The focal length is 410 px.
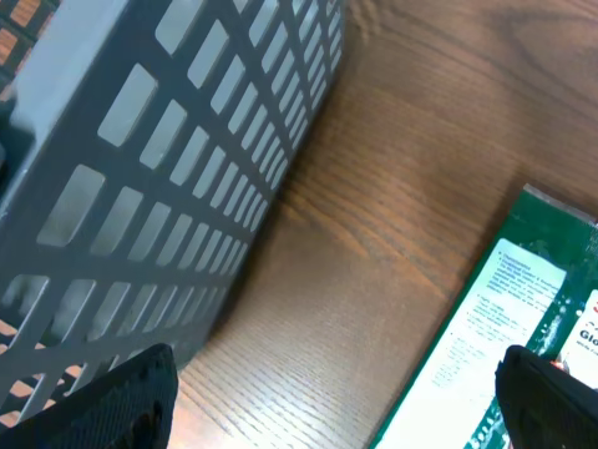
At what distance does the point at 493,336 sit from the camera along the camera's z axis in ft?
0.901

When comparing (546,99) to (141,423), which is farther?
(546,99)

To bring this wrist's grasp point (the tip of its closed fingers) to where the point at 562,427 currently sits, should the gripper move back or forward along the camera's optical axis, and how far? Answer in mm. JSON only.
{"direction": "back", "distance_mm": 29}

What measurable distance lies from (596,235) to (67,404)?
323mm

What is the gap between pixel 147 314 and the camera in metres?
0.223

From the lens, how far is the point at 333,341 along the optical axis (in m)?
0.333

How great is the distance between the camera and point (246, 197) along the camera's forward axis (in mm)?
278

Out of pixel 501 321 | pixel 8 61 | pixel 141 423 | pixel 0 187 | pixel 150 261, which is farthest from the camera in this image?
pixel 8 61

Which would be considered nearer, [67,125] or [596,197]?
[67,125]

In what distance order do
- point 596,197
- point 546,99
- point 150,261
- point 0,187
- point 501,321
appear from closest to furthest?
point 0,187, point 150,261, point 501,321, point 596,197, point 546,99

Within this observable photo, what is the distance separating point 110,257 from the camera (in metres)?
0.167

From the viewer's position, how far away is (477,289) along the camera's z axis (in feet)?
0.934

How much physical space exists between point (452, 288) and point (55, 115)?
11.54 inches

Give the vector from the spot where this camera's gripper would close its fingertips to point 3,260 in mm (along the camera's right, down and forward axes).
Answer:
(-90, -24, 25)

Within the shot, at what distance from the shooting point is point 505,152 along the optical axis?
1.099 ft

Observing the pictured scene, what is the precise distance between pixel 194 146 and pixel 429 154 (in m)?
0.230

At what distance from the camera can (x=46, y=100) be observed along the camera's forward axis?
0.381 ft

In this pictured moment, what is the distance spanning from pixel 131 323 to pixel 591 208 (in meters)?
0.344

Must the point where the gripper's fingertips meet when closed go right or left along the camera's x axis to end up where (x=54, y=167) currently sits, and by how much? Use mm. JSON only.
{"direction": "left", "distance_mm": 76}

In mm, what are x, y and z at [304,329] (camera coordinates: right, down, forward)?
(5, 88, 340)

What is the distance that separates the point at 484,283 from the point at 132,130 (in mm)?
250

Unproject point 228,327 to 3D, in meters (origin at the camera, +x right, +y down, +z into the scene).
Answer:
(-0.060, 0.089, 0.355)

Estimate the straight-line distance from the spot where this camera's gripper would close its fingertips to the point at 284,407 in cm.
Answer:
26.2

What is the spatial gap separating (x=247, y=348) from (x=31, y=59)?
275 mm

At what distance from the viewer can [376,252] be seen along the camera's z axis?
1.117 feet

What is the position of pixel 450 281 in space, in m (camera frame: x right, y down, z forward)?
(0.125, 0.047, 0.322)

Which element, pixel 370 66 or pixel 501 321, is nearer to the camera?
pixel 501 321
